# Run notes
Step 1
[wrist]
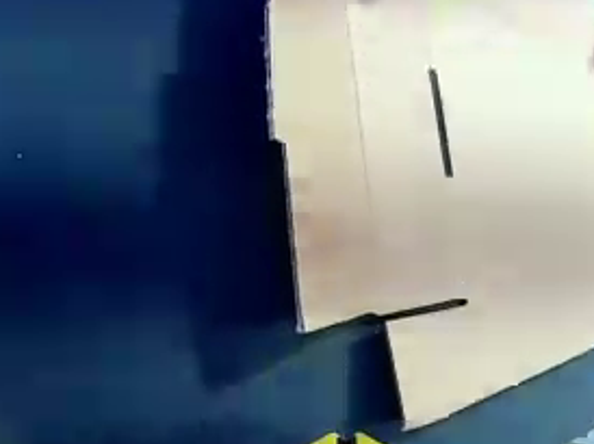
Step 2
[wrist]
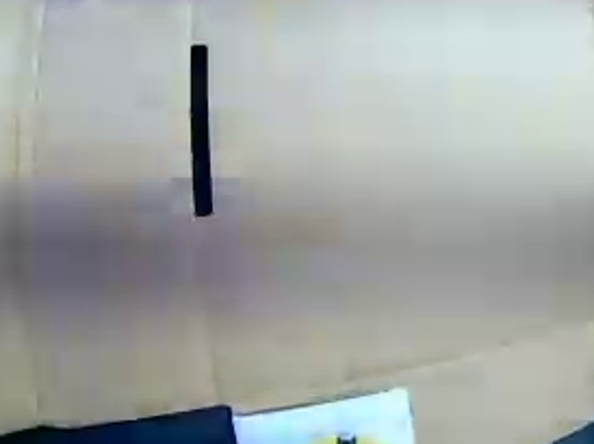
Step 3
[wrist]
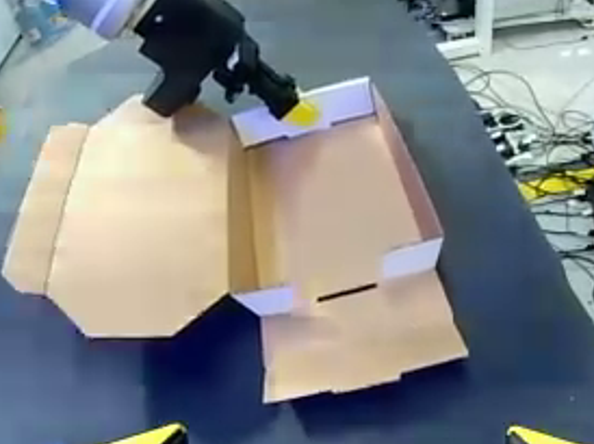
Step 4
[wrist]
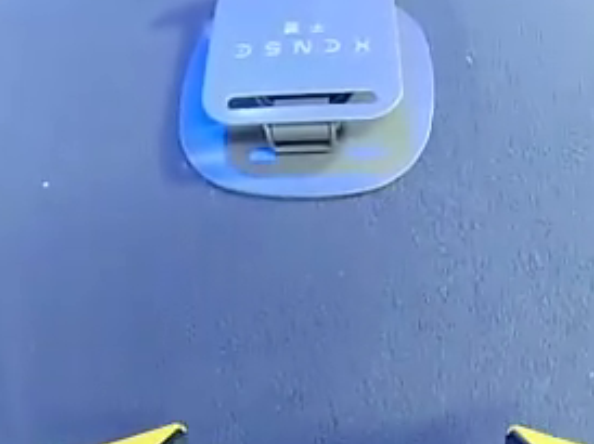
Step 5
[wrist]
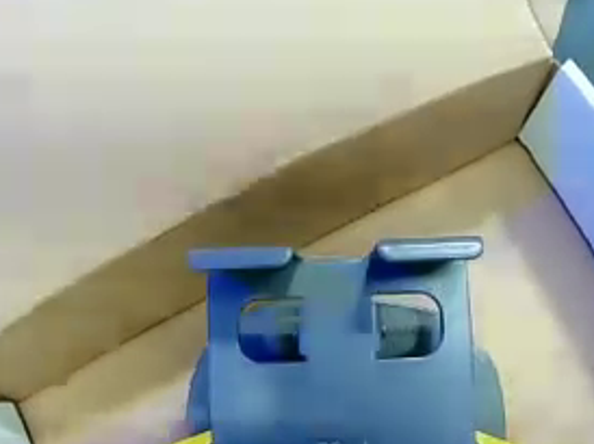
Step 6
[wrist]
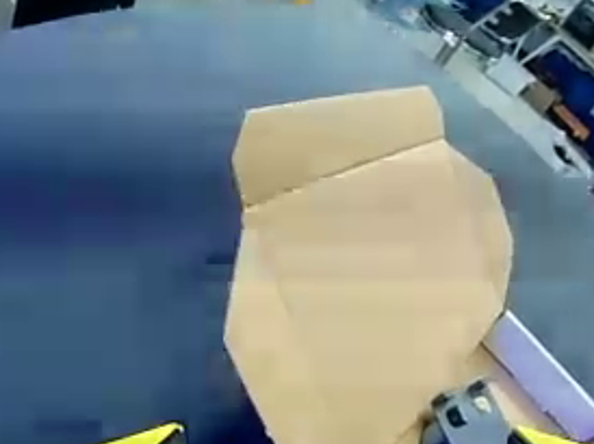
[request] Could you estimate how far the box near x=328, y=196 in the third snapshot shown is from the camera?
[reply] 39.7 cm
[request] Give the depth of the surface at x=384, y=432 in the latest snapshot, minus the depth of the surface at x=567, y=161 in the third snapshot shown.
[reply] -104.4 cm
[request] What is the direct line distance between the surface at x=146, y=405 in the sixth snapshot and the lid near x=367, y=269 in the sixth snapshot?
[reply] 13.4 cm
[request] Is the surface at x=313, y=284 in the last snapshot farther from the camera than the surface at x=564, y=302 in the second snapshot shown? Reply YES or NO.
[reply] YES
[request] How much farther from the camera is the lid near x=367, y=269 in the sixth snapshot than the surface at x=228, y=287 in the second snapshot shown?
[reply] 11.2 cm
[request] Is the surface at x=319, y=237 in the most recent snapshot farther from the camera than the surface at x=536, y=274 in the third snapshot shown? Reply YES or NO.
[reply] NO
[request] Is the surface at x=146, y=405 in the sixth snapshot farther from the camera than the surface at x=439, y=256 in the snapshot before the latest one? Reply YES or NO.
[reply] YES
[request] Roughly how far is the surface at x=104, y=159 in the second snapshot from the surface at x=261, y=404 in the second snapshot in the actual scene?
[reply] 7.1 cm
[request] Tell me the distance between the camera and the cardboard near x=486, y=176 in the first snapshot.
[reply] 17.6 cm
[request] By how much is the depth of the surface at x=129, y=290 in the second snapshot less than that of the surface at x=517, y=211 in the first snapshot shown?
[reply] 8.1 cm
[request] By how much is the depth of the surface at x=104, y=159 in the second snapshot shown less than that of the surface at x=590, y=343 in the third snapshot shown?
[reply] 15.9 cm
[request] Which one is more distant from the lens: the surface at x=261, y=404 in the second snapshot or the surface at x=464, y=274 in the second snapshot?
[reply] The surface at x=464, y=274 in the second snapshot
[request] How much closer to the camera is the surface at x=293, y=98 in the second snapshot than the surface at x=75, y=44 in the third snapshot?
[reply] 288.0 cm
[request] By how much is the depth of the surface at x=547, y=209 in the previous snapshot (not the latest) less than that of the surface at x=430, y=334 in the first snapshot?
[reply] 2.7 cm
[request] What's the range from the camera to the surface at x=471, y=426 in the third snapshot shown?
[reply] 25.7 cm
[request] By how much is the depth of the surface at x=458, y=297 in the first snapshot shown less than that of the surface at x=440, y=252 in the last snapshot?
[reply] 10.7 cm
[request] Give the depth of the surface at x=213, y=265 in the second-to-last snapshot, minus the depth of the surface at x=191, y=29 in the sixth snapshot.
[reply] -40.7 cm
